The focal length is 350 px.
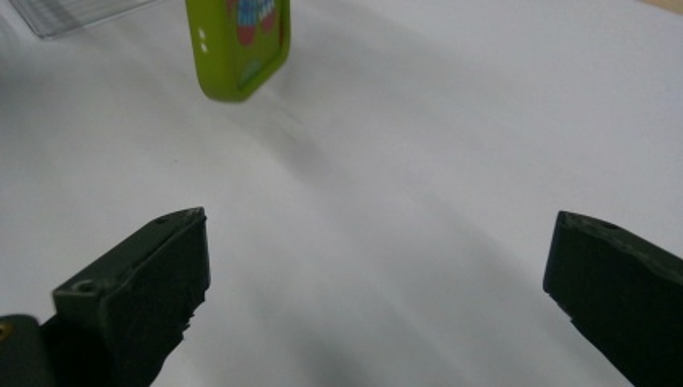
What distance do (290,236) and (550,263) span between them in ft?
0.339

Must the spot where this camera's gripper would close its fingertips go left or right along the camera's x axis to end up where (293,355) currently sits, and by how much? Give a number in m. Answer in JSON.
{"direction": "left", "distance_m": 0.026}

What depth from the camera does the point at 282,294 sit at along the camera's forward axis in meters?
0.143

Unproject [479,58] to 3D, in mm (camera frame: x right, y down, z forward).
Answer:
(93, -91, 236)

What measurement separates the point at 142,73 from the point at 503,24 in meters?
0.259

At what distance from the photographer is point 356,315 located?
0.451 ft

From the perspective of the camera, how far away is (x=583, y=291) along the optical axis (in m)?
0.079

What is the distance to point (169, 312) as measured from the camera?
2.81 inches

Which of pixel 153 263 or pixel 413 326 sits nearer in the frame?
pixel 153 263

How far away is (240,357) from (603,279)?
116 mm

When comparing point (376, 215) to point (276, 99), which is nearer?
point (376, 215)

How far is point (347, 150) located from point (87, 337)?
14.6 centimetres

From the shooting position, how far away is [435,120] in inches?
7.91

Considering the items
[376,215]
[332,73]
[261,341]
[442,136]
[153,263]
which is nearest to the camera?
[153,263]

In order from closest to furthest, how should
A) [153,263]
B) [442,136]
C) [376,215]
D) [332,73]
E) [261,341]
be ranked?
[153,263] → [261,341] → [376,215] → [442,136] → [332,73]

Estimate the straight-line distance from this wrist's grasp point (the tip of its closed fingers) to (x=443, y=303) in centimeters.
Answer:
5.6

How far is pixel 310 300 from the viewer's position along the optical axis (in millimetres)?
141

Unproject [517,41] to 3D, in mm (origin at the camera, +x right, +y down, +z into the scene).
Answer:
(126, -109, 249)

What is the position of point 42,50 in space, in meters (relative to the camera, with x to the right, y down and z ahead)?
(-0.209, -0.100, 0.243)

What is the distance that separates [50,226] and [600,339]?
0.211 meters

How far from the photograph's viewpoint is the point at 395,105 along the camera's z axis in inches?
8.21

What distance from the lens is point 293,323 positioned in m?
0.136

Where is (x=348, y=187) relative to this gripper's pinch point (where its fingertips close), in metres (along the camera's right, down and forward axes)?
(-0.005, -0.009, 0.061)

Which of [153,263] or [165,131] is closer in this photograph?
[153,263]

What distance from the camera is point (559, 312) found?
13.7 centimetres

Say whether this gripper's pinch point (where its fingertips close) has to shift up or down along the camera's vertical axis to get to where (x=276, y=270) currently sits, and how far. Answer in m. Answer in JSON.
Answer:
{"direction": "down", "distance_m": 0.026}

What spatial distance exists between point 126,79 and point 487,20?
261 millimetres
